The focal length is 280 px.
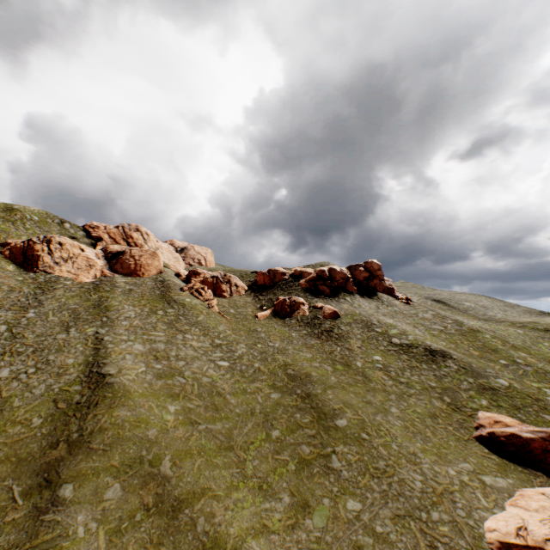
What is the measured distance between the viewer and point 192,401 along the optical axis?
86.3ft

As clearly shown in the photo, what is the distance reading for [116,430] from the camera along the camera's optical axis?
21.1 metres

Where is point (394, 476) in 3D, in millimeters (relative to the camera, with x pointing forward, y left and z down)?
(20672, -9012, 15149)

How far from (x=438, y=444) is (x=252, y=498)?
1720 cm

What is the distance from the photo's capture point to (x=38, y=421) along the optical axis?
21734mm

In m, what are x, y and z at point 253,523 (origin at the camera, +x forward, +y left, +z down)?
(17.12, 1.36, 15.49)

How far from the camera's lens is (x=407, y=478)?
20578 millimetres

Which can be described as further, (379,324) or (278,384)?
(379,324)

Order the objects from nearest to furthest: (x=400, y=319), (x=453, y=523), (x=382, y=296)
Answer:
1. (x=453, y=523)
2. (x=400, y=319)
3. (x=382, y=296)

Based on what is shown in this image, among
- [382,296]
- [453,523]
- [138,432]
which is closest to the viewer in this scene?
[453,523]

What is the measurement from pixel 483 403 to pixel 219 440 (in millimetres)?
28818

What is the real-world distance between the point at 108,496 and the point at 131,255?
144 feet

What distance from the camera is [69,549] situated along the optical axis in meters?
14.7

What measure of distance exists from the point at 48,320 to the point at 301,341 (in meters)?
32.9

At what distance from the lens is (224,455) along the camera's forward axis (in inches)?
845

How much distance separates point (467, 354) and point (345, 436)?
90.1 ft

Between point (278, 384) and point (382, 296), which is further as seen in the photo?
point (382, 296)

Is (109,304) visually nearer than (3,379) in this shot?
No

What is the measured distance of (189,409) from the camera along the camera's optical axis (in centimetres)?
2530

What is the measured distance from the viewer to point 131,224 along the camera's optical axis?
252ft

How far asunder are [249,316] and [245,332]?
19.2ft

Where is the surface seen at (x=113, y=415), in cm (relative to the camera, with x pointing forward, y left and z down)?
(2222, 1302, 1135)

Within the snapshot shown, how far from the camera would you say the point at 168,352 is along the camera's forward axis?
1278 inches
